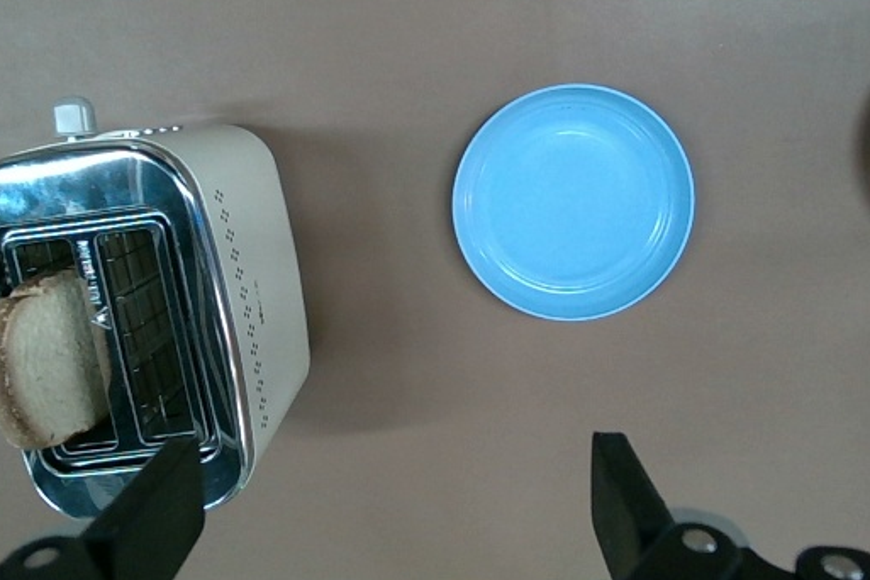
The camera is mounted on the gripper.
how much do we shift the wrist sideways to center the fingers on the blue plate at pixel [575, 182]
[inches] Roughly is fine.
Right 5 in
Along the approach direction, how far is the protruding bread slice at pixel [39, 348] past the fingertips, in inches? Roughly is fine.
Approximately 8 in
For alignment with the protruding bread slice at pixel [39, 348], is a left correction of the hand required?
Yes
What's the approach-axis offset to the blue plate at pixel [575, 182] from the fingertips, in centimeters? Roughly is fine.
Approximately 40 cm
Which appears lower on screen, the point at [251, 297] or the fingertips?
The fingertips
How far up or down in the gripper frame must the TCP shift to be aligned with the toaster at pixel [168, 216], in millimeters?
Up 32 mm
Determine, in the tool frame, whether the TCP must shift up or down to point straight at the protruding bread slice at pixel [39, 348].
Down
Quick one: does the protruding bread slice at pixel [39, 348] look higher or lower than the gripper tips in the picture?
Higher
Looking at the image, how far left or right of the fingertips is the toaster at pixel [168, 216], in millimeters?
Left 153 mm
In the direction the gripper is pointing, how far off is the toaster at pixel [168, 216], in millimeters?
Approximately 229 mm
